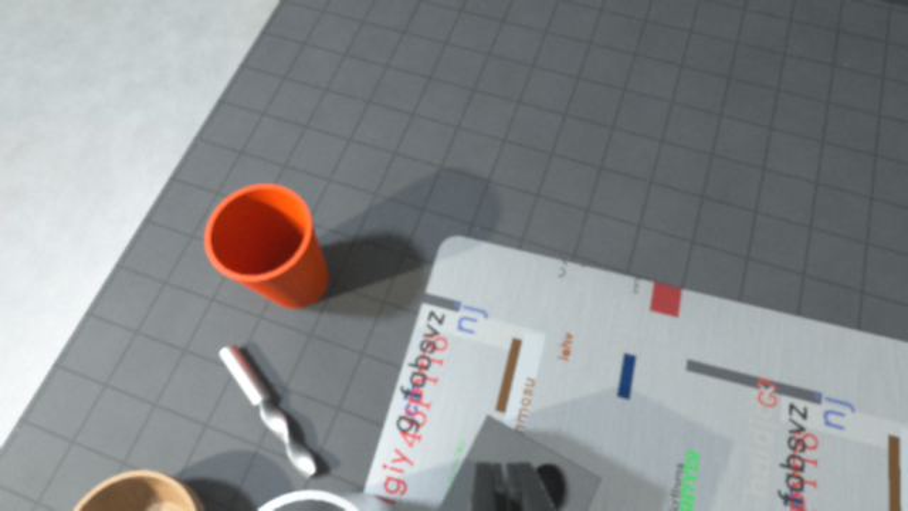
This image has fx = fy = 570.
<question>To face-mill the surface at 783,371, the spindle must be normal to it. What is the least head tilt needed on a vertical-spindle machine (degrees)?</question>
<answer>0</answer>
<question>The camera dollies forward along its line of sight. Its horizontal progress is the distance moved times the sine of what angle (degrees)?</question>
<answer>23</answer>
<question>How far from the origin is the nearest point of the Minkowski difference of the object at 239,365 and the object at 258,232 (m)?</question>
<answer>0.040</answer>
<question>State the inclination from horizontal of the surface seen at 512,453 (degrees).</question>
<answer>0</answer>
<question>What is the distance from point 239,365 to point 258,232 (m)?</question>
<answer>0.093</answer>
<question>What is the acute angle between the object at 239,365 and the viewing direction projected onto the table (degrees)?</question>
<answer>36</answer>
